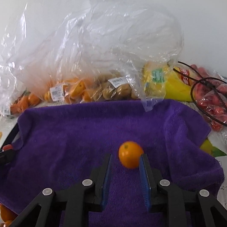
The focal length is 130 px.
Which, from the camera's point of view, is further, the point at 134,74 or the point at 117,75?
the point at 117,75

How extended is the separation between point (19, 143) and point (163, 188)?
27.9 centimetres

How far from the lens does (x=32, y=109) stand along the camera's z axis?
264 mm

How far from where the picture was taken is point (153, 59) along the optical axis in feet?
0.61

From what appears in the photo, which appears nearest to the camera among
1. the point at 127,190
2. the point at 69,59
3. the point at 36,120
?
the point at 127,190

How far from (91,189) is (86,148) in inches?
5.29

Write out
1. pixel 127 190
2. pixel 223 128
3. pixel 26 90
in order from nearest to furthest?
1. pixel 127 190
2. pixel 223 128
3. pixel 26 90

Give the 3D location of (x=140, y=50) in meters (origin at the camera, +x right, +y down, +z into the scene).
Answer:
(0.040, -0.101, 0.189)

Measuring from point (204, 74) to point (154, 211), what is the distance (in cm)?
31.2

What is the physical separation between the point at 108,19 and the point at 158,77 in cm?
14.7

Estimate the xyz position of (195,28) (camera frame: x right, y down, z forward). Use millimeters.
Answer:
(209, -236, 246)

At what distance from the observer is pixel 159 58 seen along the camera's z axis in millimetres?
180

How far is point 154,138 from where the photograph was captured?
0.19 metres

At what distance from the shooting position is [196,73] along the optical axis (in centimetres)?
26.2

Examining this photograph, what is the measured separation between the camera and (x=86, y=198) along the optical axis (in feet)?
0.20

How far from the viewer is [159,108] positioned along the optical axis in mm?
203

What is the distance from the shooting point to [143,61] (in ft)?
0.65

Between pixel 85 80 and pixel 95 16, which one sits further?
pixel 85 80

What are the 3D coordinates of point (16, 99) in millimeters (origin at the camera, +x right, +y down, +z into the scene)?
(-257, -43, 277)

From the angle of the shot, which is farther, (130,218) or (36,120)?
(36,120)

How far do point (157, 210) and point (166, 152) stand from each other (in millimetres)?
119

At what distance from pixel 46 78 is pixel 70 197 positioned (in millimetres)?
285

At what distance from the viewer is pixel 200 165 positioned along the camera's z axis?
0.11 m
